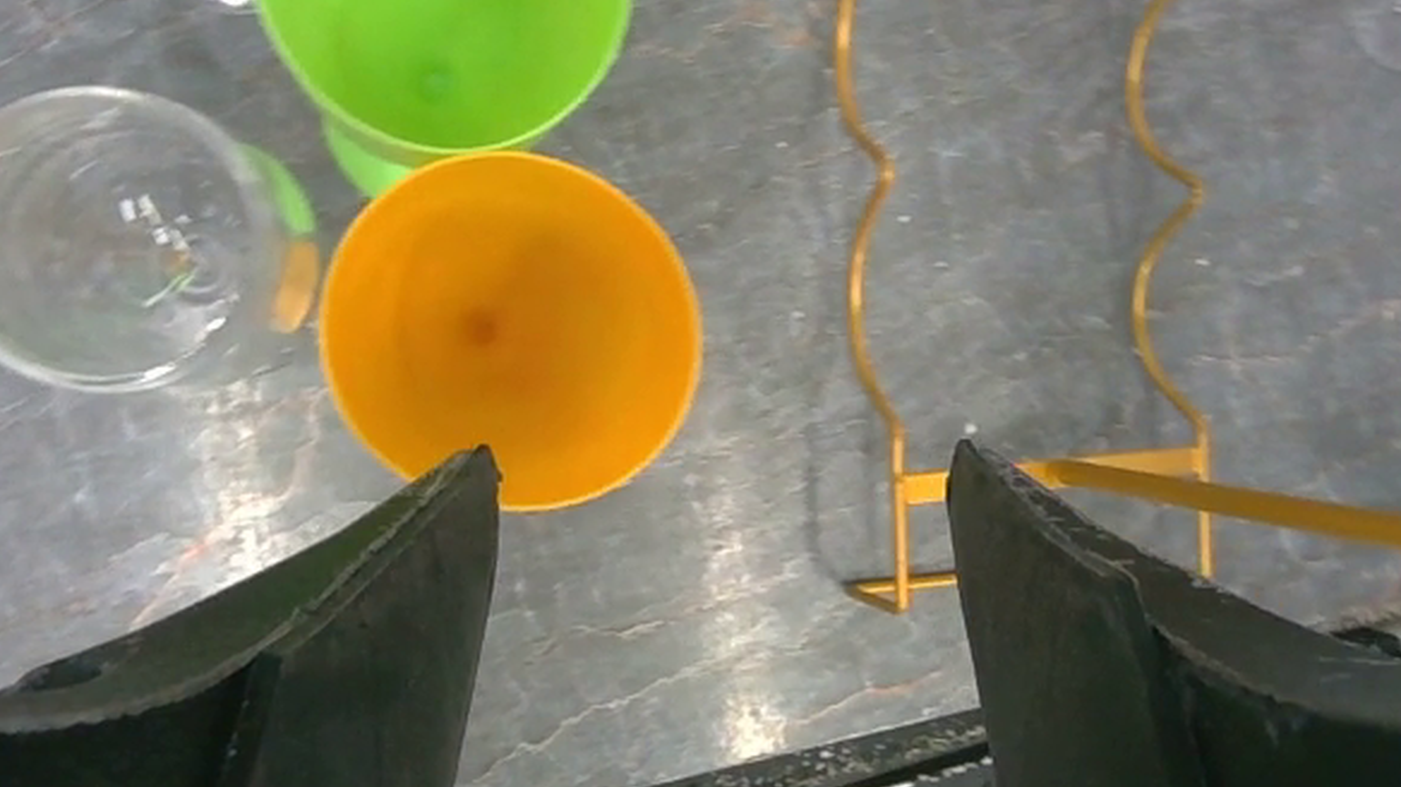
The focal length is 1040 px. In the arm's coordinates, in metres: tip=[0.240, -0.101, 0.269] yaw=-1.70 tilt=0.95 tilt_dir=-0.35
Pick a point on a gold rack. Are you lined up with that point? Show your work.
Gold rack: at (1114, 476)
Where the gripper would land, going straight down: (580, 424)
Error right in the image ≈ 0.209 m
Error up in the image ≈ -0.025 m
Image right, in the arm's axes = (cos(yaw), sin(yaw)) = (cos(-1.70), sin(-1.70)) = (-0.129, -0.992)
Image up, in the arm's axes = (-sin(yaw), cos(yaw)) = (0.992, -0.129)
Move = error right × image right + error up × image up = 0.209 × (-0.129, -0.992) + (-0.025) × (0.992, -0.129) = (-0.052, -0.204) m
New position = tip + move = (0.240, -0.101) + (-0.052, -0.204) = (0.188, -0.305) m
Distance to move = √((-0.052)² + (-0.204)²) = 0.211 m
Lined up (within 0.02 m)? 0.211 ≥ 0.02, so no
